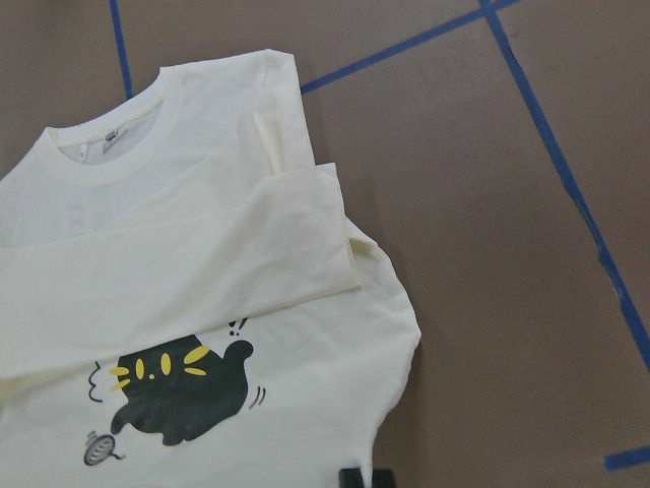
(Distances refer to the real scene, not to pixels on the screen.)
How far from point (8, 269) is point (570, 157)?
0.569 meters

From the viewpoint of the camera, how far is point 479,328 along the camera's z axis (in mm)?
389

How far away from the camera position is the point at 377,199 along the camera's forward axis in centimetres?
43.8

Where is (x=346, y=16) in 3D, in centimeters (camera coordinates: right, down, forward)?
(2.2, -23.8, 49.6)

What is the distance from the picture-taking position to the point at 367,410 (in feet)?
1.191

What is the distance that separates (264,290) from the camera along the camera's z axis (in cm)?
42.4

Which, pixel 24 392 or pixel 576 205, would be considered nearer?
pixel 576 205

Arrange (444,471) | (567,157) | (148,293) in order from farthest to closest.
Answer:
(148,293) > (567,157) > (444,471)

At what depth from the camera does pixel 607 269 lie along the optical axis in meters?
0.374

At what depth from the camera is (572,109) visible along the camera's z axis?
1.346 feet

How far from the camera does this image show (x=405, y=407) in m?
0.390

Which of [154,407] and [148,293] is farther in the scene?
[148,293]

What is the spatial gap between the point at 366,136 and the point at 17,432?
44.5 centimetres

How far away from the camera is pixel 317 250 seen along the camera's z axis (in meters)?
0.427

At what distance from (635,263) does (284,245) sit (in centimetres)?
29.0

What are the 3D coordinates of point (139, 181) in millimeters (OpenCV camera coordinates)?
(-198, -65, 499)

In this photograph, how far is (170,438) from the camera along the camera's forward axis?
0.403 metres

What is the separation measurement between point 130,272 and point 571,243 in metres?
0.405

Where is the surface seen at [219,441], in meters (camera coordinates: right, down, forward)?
(-0.088, 0.165, 0.389)

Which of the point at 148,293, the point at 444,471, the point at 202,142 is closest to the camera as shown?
the point at 444,471

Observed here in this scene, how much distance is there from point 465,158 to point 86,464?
1.438 feet

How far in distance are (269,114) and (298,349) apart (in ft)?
0.783

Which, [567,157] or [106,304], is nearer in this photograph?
[567,157]
